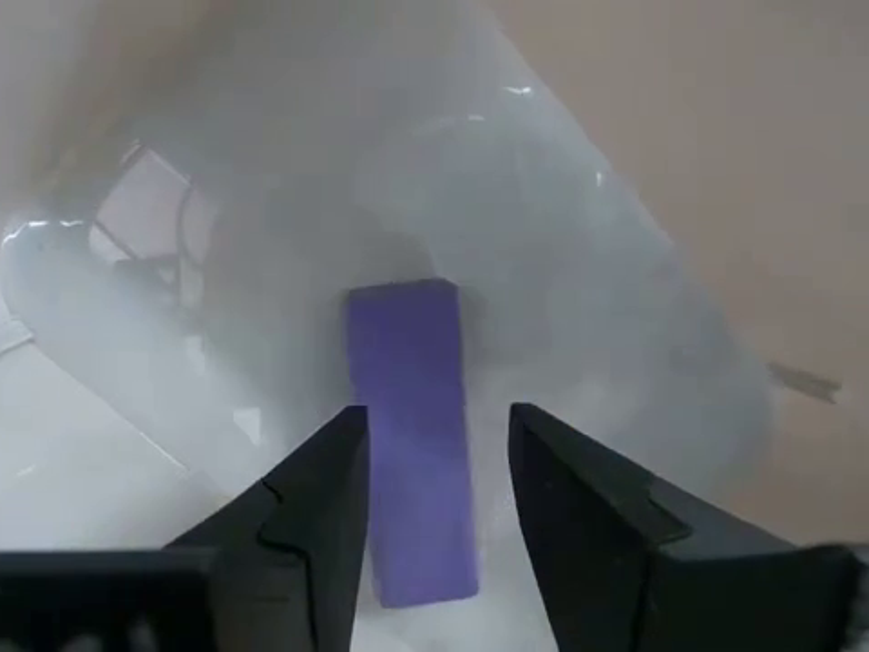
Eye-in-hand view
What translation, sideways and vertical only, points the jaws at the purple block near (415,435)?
left by 5 millimetres, then down by 15 millimetres
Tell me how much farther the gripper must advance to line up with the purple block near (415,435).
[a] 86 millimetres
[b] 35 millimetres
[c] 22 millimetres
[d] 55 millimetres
[c]
